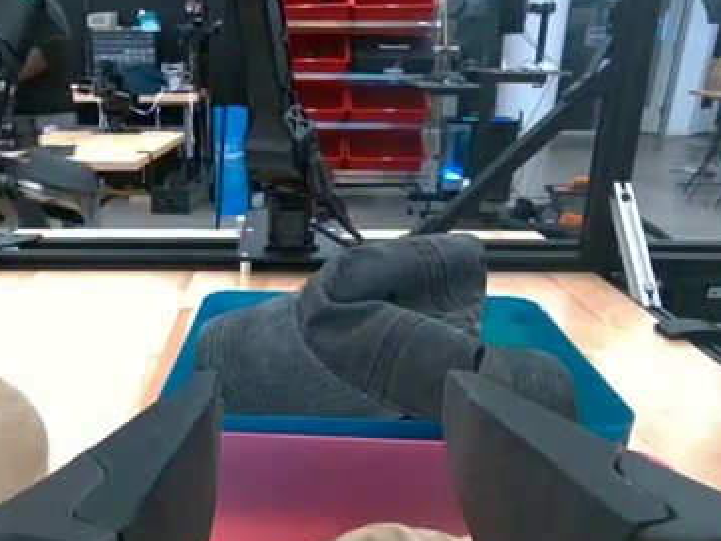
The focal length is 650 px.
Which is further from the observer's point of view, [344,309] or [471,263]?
[471,263]

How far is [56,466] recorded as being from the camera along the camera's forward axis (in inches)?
15.29

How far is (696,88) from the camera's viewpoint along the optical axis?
14.913ft

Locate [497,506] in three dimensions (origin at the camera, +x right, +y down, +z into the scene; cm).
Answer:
(1.8, 3.2, 8.8)

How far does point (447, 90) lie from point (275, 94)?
10.214 ft

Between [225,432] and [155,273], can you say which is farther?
[155,273]

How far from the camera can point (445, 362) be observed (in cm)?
34.9

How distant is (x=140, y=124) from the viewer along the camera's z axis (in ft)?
10.459

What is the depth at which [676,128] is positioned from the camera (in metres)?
4.628

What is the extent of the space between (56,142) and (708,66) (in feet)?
13.442

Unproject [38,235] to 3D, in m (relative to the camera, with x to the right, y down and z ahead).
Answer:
(-0.427, -0.047, 0.808)

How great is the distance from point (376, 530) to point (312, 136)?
0.544m

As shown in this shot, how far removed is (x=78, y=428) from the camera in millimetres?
432

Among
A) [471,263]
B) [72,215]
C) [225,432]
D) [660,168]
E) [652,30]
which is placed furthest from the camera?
[660,168]

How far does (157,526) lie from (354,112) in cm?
389.8

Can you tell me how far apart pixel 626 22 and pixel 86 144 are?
194.6cm

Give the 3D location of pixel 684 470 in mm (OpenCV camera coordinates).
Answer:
(209, 131, 442)

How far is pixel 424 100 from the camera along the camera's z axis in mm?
3768

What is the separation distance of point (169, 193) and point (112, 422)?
96.09 inches

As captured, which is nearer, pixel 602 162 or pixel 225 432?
pixel 225 432

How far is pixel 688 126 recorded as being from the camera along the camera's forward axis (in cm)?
460.3

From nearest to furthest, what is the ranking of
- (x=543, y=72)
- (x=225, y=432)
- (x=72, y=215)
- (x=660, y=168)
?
(x=225, y=432)
(x=72, y=215)
(x=543, y=72)
(x=660, y=168)

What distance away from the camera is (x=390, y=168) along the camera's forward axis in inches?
151.19
